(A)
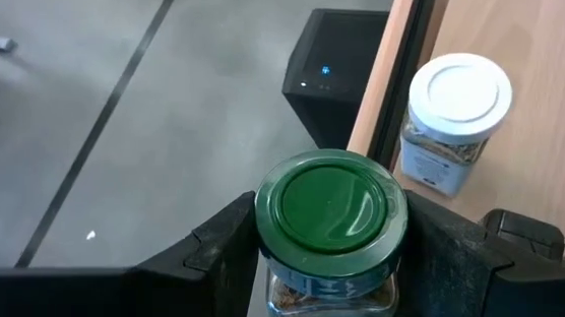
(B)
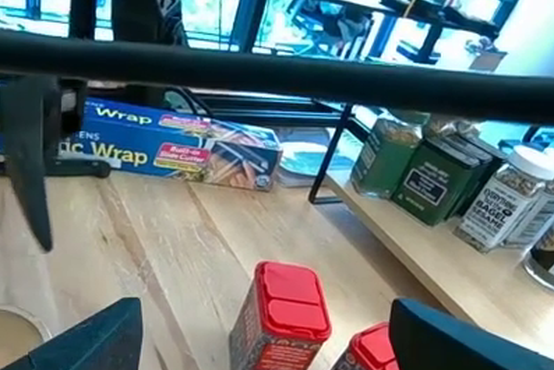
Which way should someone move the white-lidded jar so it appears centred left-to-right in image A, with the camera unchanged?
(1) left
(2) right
1
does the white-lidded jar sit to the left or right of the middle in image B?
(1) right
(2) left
1
